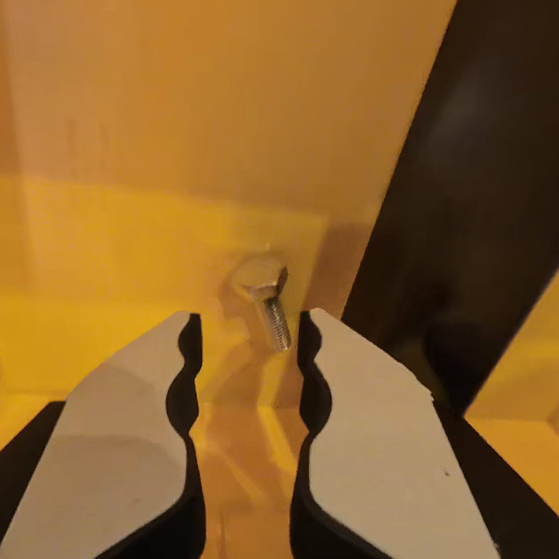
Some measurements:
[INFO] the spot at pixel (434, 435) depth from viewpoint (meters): 0.083
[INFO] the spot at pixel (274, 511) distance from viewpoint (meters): 0.154
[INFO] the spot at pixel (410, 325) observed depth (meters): 0.130
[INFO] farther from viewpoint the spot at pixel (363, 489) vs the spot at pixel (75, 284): spot at pixel (75, 284)
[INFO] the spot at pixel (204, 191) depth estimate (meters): 0.147
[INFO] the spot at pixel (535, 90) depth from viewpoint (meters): 0.101
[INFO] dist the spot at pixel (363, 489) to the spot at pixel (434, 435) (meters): 0.020
